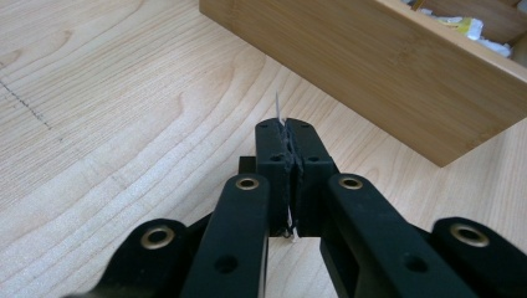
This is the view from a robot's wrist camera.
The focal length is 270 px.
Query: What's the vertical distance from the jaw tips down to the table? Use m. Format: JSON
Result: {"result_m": 0.051}
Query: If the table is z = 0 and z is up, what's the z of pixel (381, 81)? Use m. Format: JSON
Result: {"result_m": 0.034}
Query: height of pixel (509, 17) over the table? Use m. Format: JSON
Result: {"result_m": 0.068}
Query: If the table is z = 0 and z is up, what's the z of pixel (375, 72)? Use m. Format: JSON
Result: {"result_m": 0.036}
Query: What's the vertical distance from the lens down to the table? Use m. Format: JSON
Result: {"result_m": 0.144}
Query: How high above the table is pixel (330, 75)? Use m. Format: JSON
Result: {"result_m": 0.016}
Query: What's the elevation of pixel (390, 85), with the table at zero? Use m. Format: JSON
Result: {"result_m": 0.034}
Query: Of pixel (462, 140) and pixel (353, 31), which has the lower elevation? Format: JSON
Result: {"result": "pixel (462, 140)"}
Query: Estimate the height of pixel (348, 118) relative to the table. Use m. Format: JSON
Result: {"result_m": 0.000}
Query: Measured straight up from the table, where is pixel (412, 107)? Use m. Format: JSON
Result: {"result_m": 0.029}
